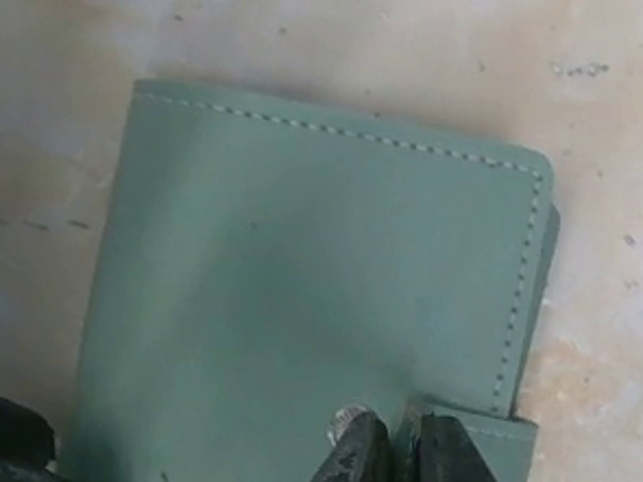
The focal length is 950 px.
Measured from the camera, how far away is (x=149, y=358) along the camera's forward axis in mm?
158

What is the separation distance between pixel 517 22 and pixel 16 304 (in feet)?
0.344

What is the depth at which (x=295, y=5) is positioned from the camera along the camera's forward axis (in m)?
0.175

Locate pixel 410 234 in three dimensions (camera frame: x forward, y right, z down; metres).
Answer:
(0.154, 0.015, -0.001)

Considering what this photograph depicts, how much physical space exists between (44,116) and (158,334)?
0.046m

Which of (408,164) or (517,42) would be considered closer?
(408,164)

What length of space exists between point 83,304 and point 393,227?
6.0 cm

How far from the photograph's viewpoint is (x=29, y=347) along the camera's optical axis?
175 millimetres

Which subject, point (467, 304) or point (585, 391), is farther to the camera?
point (585, 391)

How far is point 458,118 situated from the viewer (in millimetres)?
177

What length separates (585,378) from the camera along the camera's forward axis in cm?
18.0

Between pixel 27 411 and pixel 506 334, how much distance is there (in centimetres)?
8.3

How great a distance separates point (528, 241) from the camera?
155mm

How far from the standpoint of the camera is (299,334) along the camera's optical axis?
15.5 cm

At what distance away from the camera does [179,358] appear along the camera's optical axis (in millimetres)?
158

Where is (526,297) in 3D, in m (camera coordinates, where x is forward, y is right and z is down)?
(0.156, 0.035, 0.010)

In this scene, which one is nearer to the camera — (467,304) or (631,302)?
(467,304)

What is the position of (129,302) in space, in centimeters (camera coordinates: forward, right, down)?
(16.0, -3.1, 1.0)

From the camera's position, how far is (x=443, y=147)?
15.4 cm

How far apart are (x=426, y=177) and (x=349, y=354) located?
32 millimetres
